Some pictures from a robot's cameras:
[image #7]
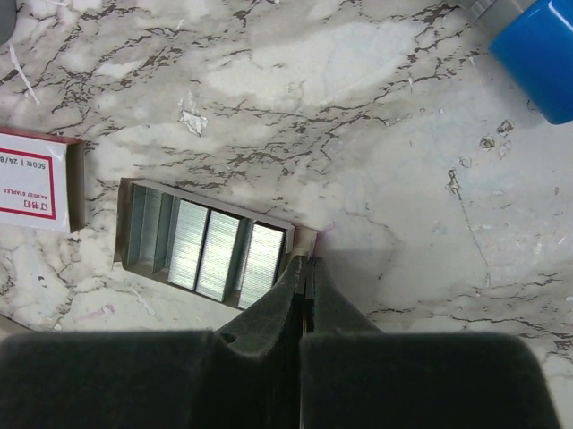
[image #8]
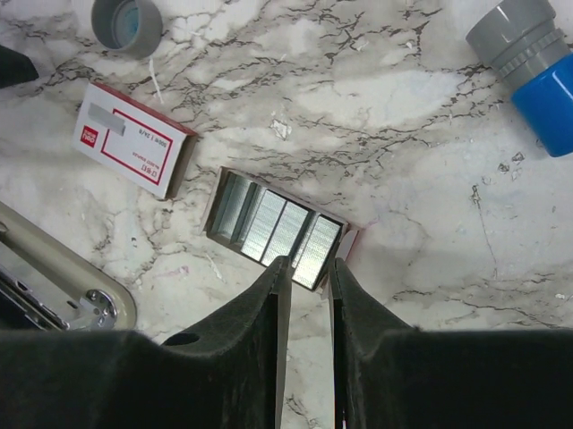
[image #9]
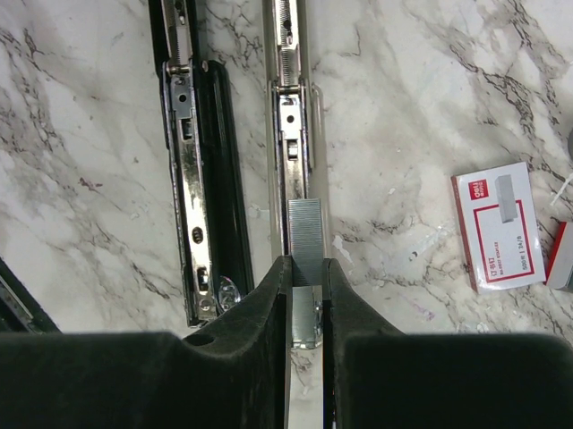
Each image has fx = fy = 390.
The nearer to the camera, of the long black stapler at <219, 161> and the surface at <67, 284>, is the long black stapler at <219, 161>.
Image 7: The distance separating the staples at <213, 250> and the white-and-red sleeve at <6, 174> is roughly 9 centimetres.
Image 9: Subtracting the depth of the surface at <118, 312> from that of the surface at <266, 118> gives -3 centimetres.
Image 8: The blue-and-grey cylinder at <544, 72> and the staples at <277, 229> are 14 centimetres apart.
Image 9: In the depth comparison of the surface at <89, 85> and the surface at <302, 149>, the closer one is the surface at <302, 149>.
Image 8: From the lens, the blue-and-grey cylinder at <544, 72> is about 13 centimetres away.
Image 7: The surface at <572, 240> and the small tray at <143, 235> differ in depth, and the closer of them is the surface at <572, 240>.
